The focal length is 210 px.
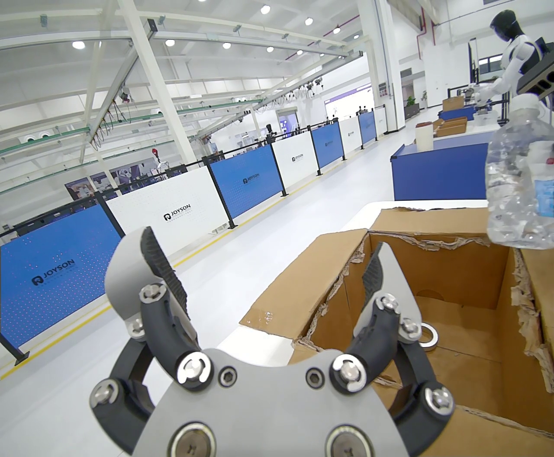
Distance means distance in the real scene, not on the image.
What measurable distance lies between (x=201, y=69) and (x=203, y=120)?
1704 mm

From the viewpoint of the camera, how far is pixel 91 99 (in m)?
4.865

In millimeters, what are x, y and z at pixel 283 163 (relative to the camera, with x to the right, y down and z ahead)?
(266, -1295, 3811)

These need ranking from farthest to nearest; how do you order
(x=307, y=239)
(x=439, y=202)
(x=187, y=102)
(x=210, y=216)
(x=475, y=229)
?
(x=187, y=102) > (x=210, y=216) > (x=307, y=239) > (x=439, y=202) > (x=475, y=229)

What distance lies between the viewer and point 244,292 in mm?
1784

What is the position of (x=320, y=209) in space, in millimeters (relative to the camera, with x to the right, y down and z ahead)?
(732, -348, 2946)

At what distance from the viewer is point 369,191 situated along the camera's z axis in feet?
9.927

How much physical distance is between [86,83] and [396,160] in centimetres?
783.9

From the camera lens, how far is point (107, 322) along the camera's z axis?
6.532 ft

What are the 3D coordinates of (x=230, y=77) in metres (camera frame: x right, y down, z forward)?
(-1.441, -5.788, 7.479)

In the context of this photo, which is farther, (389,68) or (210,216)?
(389,68)

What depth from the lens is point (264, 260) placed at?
215.4cm

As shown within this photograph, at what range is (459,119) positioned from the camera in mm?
1971

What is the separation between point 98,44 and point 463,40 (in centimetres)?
1439.2

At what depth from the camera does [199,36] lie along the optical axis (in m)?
3.537

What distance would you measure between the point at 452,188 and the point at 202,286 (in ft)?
6.778

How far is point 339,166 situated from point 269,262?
4.059 metres

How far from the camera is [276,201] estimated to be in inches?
157.01

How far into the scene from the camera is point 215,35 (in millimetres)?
3748

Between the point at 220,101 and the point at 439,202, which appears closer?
the point at 439,202

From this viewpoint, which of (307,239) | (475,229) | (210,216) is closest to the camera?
(475,229)

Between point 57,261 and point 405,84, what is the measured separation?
15.517 m

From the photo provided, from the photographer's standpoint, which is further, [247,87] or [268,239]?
[247,87]
